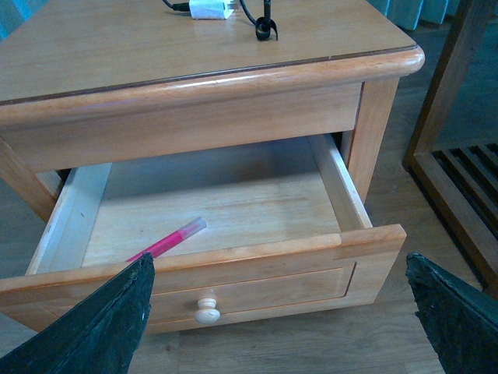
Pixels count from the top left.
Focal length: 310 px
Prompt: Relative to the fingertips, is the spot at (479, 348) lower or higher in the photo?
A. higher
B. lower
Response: B. lower

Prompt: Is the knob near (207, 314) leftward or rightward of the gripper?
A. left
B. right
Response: A. left

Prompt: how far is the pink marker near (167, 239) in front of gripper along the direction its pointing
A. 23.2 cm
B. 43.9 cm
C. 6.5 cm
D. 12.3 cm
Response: A. 23.2 cm

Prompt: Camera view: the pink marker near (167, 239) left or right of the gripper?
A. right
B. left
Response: B. left

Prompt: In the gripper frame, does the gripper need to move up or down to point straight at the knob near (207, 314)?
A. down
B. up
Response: A. down

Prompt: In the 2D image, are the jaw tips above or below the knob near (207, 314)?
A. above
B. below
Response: A. above

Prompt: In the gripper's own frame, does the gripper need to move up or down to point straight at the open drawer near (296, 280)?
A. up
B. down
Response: B. down

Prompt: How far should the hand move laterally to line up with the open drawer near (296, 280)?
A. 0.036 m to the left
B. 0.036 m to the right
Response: B. 0.036 m to the right

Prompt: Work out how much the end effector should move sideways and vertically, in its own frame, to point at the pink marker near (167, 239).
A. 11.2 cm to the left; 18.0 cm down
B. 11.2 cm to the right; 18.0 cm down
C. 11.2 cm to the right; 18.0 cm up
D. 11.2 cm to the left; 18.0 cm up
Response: A. 11.2 cm to the left; 18.0 cm down

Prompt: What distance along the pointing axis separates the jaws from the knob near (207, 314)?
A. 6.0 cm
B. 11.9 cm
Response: B. 11.9 cm

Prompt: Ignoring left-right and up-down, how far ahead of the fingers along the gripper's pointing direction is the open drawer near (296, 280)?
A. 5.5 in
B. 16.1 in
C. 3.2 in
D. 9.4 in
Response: A. 5.5 in

